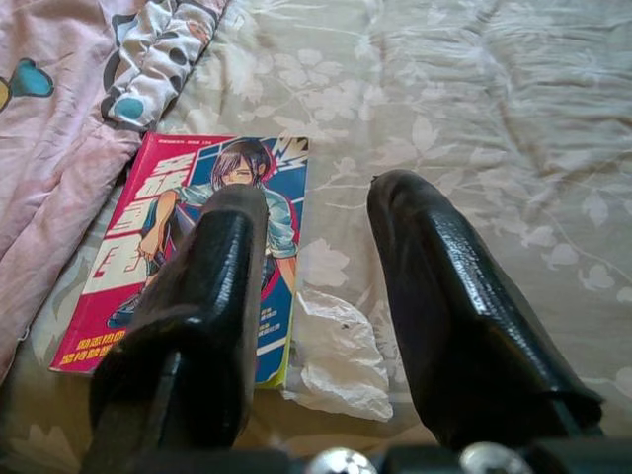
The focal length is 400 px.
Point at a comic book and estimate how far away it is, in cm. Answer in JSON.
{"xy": [154, 229], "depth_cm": 28.8}
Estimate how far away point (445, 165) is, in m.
0.35
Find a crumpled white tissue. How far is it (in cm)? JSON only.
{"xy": [340, 359], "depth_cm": 23.9}
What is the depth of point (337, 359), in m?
0.24
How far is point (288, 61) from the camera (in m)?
0.42
